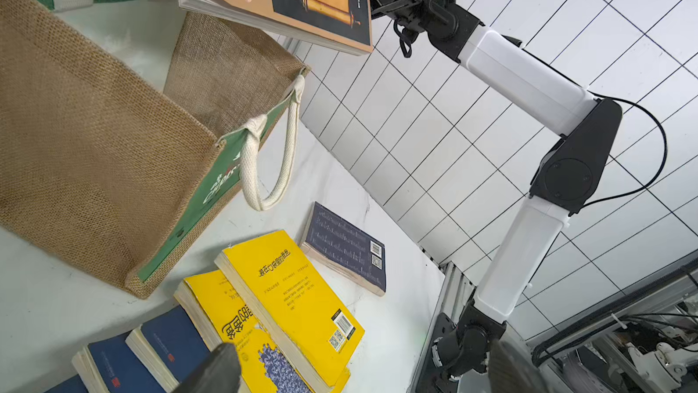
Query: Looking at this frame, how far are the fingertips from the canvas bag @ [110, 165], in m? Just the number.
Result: 0.259
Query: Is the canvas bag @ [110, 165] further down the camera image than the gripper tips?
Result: no
